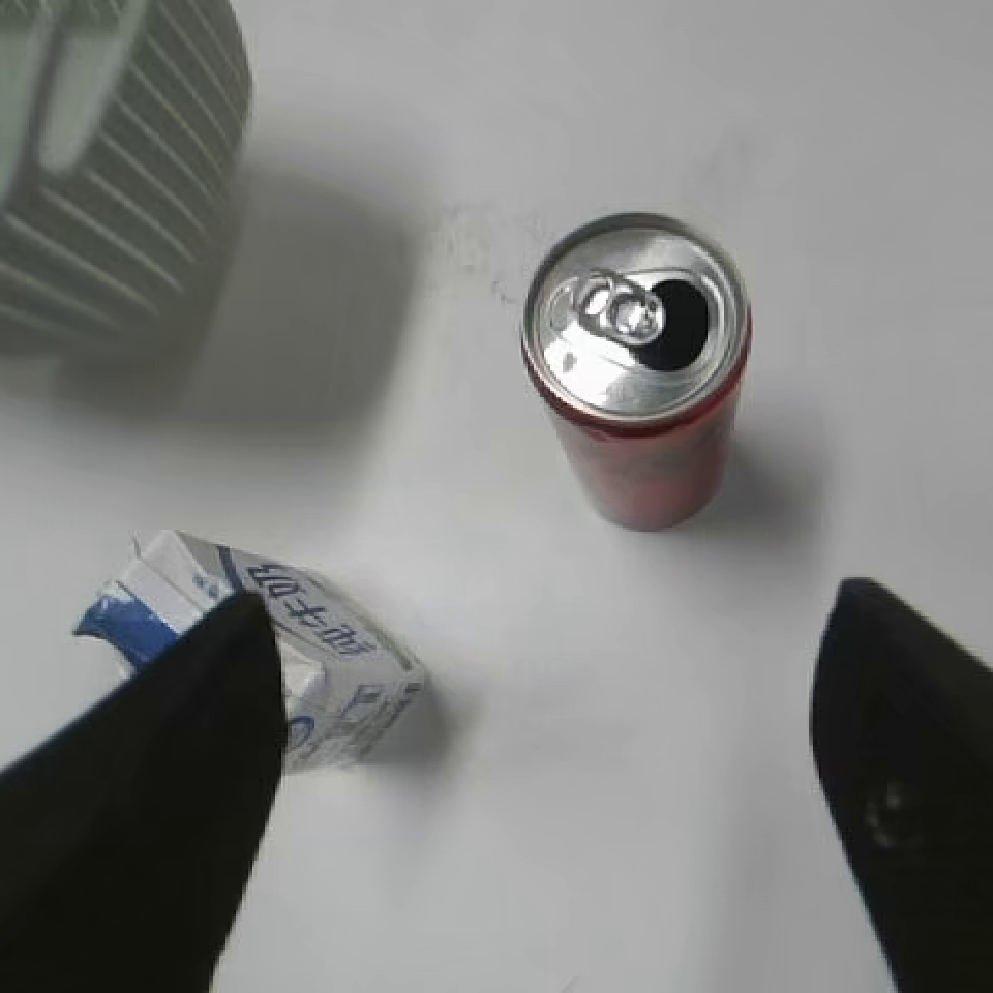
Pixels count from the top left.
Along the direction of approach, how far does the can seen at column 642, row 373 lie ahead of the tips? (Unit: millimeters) 123 millimeters or so.
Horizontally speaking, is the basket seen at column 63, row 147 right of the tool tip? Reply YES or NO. NO
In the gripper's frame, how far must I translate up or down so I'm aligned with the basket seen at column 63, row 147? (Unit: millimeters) Move the gripper 35 millimeters up.
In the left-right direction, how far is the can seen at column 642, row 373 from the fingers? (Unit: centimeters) Just about 2.4 centimeters to the right.
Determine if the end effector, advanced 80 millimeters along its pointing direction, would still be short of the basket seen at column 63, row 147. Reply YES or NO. YES
